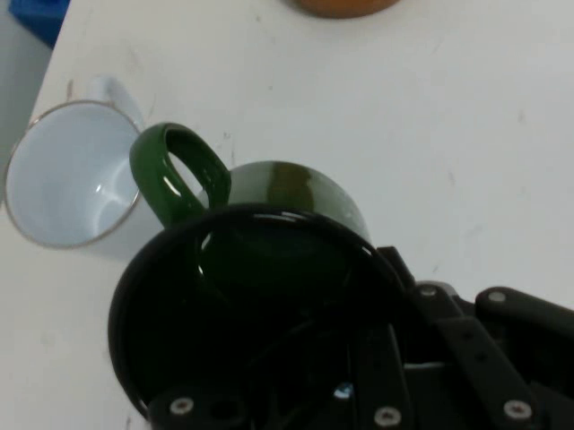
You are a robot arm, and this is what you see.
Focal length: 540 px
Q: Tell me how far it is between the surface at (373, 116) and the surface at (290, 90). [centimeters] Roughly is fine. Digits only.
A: 7
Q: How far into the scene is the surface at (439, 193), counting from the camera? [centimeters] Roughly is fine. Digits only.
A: 41
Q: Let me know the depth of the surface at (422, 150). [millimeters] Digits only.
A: 420
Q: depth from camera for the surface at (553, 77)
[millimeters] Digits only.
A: 412
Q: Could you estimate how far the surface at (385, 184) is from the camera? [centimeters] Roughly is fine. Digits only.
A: 42
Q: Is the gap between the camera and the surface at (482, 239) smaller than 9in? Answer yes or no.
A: No
